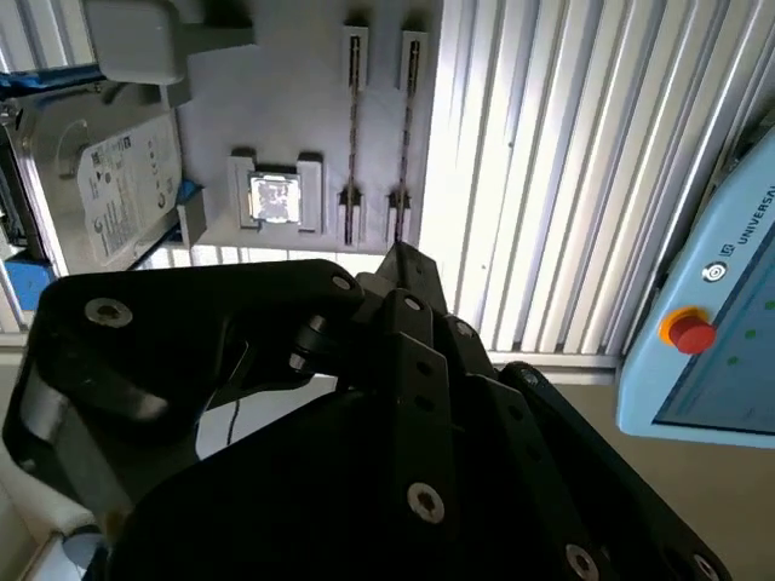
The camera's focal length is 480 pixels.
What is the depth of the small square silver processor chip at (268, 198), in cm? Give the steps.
Physical span ≈ 3.6 cm
Edges: (248, 198), (299, 198)
Span in the image = 299 − 248 = 51 px
Depth = focal length × physical span / span in the image = 480 × 3.6 / 51 = 33.9 cm
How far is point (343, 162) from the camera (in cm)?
33.9
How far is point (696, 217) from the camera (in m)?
0.372
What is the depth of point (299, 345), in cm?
10.7
